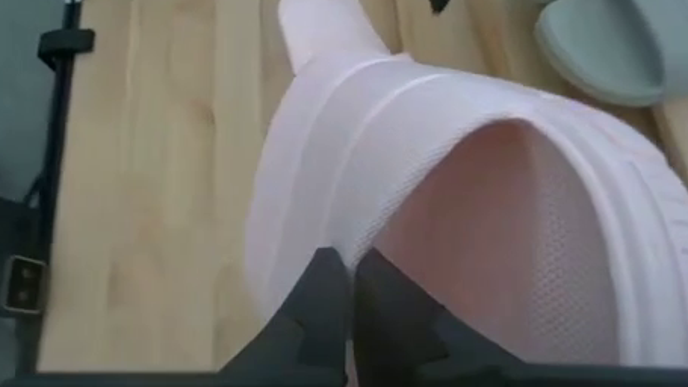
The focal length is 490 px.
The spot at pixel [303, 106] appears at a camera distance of 149 mm.
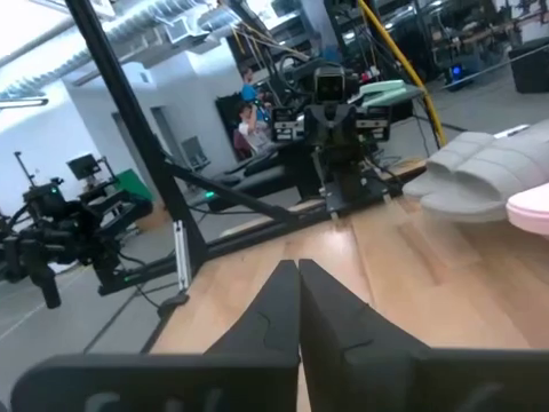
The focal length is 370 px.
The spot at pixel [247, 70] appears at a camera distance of 5222 mm.
